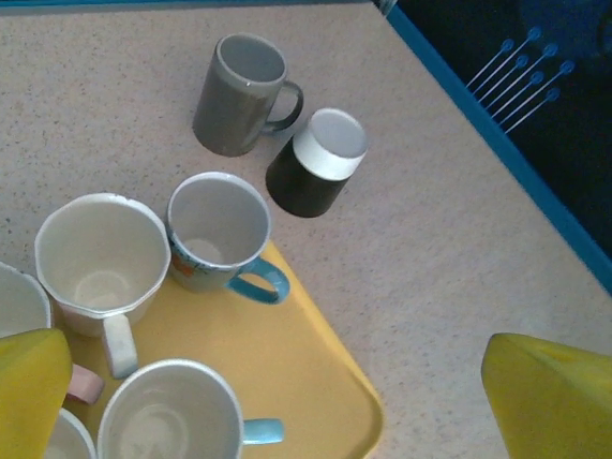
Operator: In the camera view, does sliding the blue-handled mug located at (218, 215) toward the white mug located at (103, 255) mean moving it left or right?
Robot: left
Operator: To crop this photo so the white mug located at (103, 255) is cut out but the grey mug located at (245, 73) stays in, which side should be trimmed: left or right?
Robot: left
